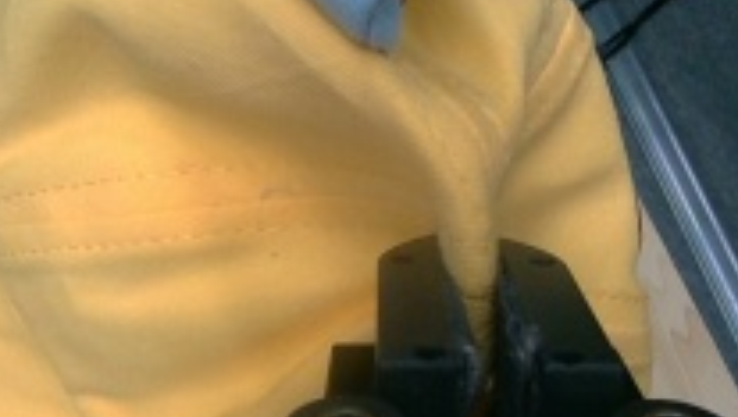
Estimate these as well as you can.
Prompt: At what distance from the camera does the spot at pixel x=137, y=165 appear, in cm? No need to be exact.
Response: 14 centimeters

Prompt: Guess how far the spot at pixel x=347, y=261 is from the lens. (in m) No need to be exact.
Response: 0.13 meters

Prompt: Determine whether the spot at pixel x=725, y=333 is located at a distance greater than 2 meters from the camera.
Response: no

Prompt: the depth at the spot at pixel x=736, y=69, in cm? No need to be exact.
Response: 153 centimeters

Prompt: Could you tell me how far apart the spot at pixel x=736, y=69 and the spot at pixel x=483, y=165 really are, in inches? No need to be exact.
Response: 63 inches

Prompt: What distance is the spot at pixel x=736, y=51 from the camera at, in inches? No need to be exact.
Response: 61 inches

